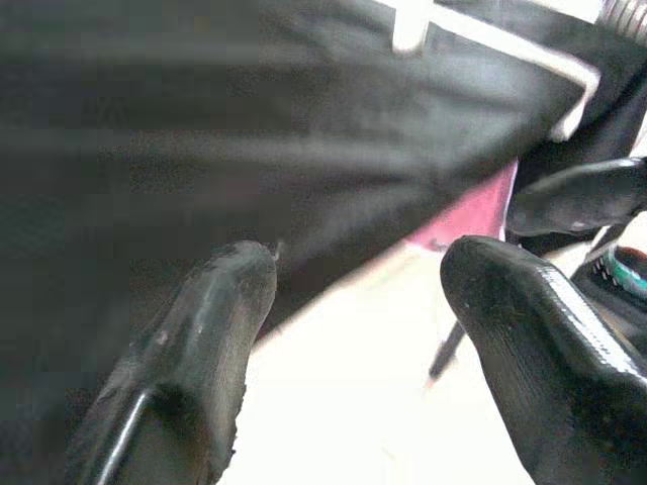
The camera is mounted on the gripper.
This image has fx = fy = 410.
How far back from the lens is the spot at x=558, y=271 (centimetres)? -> 7.2
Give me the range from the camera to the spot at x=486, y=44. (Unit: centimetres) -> 37.1
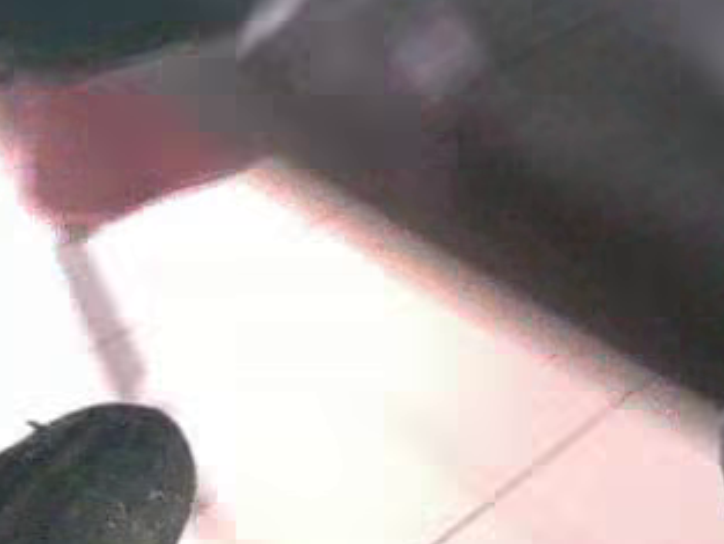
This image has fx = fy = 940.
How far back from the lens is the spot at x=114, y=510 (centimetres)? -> 8.3
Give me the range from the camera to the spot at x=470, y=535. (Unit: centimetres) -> 89.6
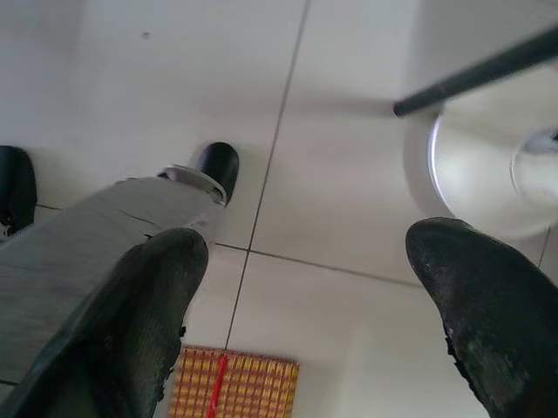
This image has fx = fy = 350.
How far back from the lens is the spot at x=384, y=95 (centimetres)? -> 59.9
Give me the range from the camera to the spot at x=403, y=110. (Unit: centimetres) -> 57.2
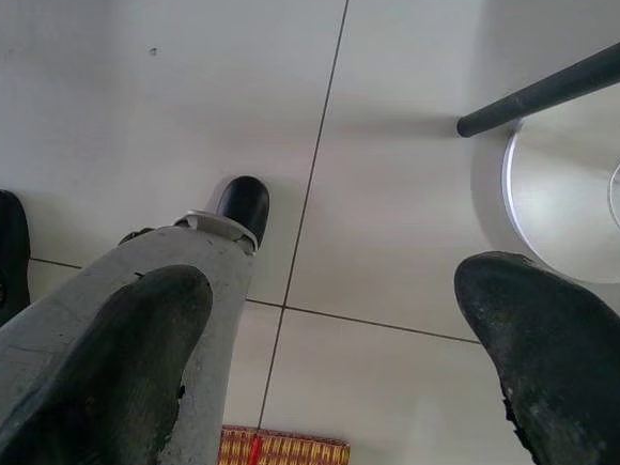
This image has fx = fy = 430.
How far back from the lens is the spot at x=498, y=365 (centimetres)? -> 8.8
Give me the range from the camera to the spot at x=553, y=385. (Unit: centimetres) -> 6.9
